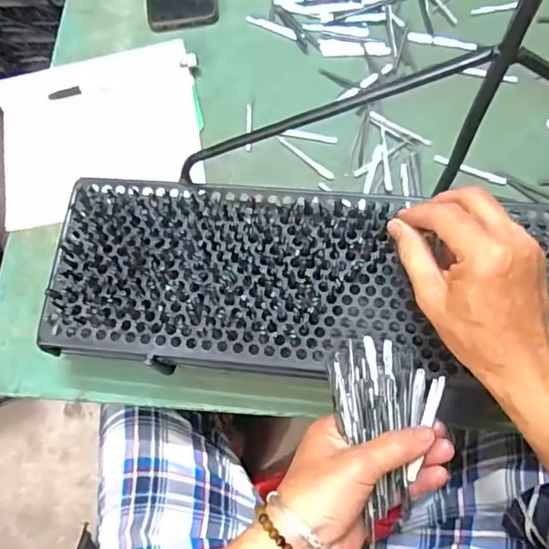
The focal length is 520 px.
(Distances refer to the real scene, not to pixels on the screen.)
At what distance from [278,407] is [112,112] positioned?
342 mm

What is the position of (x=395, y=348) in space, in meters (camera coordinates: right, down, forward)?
(0.087, 0.053, 0.372)

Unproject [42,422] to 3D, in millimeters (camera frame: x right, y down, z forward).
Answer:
(-467, 298, 1062)

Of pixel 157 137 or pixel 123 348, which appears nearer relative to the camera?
pixel 123 348

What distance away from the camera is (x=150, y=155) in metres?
0.532

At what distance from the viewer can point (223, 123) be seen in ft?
1.746

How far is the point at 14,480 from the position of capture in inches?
41.26

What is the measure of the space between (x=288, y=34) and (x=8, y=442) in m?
0.949

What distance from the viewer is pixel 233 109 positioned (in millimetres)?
536

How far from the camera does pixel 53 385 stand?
45.7 cm

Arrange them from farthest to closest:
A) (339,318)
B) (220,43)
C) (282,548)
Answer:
(220,43) > (339,318) > (282,548)

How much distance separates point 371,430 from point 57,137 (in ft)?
1.385

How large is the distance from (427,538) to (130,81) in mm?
519

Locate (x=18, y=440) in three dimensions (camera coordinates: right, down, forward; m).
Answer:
(-0.509, 0.330, 1.051)

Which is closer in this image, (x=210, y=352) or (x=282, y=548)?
(x=282, y=548)

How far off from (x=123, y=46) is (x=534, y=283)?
0.483m

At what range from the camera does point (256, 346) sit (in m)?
0.385

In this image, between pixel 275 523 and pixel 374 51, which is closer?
pixel 275 523

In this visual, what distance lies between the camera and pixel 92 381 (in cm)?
46.0

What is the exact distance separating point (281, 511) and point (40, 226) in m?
0.378

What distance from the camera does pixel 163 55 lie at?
0.548 m

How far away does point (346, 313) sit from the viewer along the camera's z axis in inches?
15.28

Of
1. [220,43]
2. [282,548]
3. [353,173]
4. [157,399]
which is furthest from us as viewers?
[220,43]
